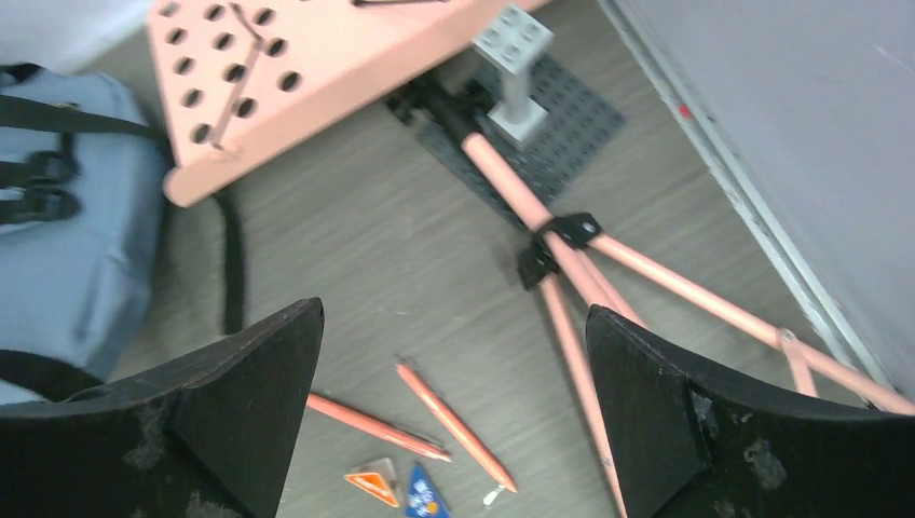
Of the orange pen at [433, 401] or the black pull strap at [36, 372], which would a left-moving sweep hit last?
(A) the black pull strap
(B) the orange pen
A
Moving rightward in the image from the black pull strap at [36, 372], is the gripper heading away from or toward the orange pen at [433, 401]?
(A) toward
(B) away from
A
